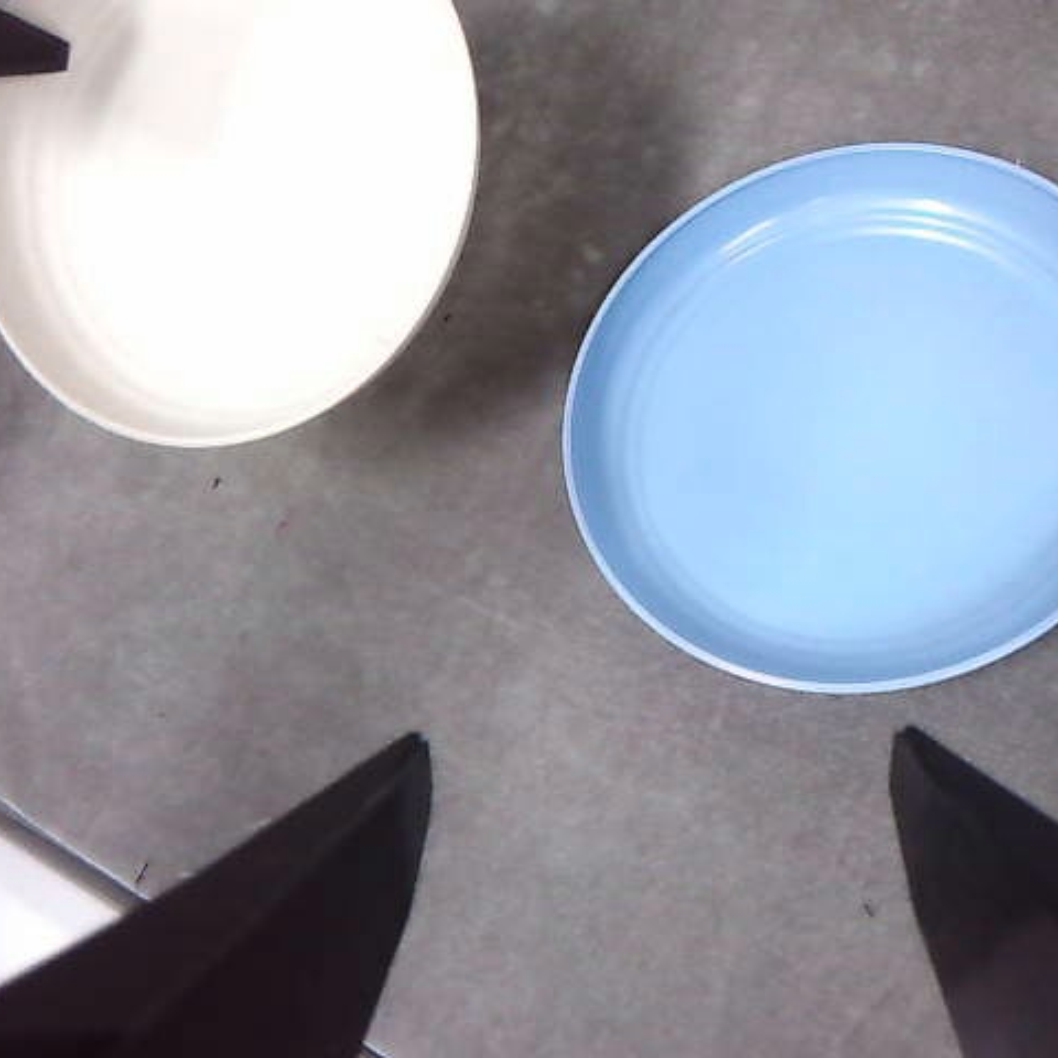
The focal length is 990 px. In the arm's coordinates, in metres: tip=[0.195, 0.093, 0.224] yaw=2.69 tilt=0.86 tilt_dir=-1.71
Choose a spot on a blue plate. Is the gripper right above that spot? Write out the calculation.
Blue plate: at (873, 422)
Going straight down, the gripper lands at: (884, 897)
Error right in the image: about 0.012 m
Error up in the image: about 0.154 m
Image right, in the arm's axes = (cos(yaw), sin(yaw)) = (cos(2.69), sin(2.69)) = (-0.900, 0.436)
Image up, in the arm's axes = (-sin(yaw), cos(yaw)) = (-0.436, -0.900)
Move = error right * image right + error up * image up = 0.012 * (-0.900, 0.436) + 0.154 * (-0.436, -0.900) = (-0.078, -0.133) m
New position = tip + move = (0.195, 0.093) + (-0.078, -0.133) = (0.117, -0.040) m
Distance to move = sqrt((-0.078)^2 + (-0.133)^2) = 0.154 m
Lined up (within 0.02 m)? 0.154 >= 0.02, so no
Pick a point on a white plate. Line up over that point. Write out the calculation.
White plate: at (212, 210)
Going straight down, the gripper lands at: (884, 897)
Error right in the image: about -0.208 m
Error up in the image: about 0.232 m
Image right, in the arm's axes = (cos(yaw), sin(yaw)) = (cos(2.69), sin(2.69)) = (-0.900, 0.436)
Image up, in the arm's axes = (-sin(yaw), cos(yaw)) = (-0.436, -0.900)
Move = error right * image right + error up * image up = -0.208 * (-0.900, 0.436) + 0.232 * (-0.436, -0.900) = (0.086, -0.299) m
New position = tip + move = (0.195, 0.093) + (0.086, -0.299) = (0.281, -0.206) m
Distance to move = sqrt(0.086^2 + (-0.299)^2) = 0.311 m
Lined up before moving (within 0.02 m)? 0.311 >= 0.02, so no
